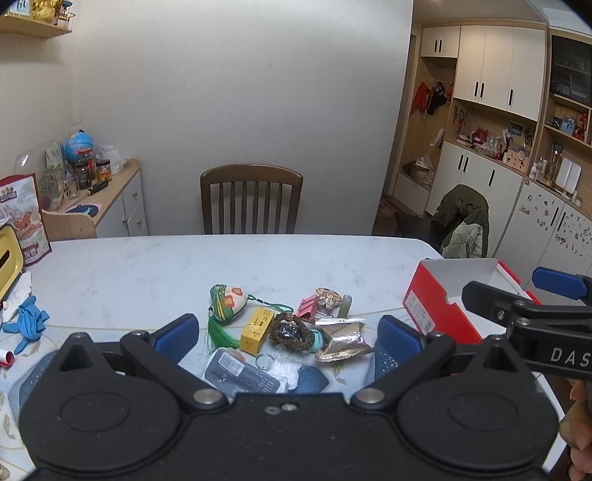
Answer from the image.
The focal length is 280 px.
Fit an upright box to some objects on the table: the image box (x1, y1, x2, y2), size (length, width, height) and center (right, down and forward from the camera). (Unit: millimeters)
- yellow small box: [239, 307, 275, 356]; [76, 34, 32]; [-61, 145, 419] mm
- brown hair scrunchie: [269, 313, 314, 352]; [70, 55, 36]; [-5, 151, 420] mm
- gold foil packet: [315, 318, 373, 362]; [86, 70, 43]; [75, 160, 416] mm

